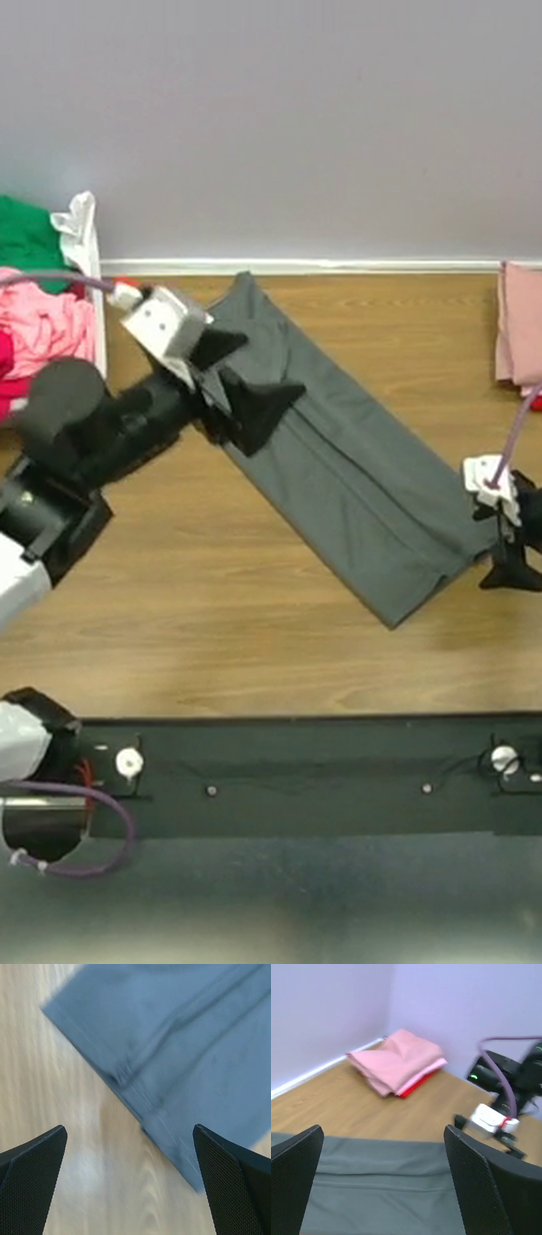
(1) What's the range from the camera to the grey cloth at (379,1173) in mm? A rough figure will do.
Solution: 505
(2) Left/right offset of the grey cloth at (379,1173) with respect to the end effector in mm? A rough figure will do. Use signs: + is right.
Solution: -22
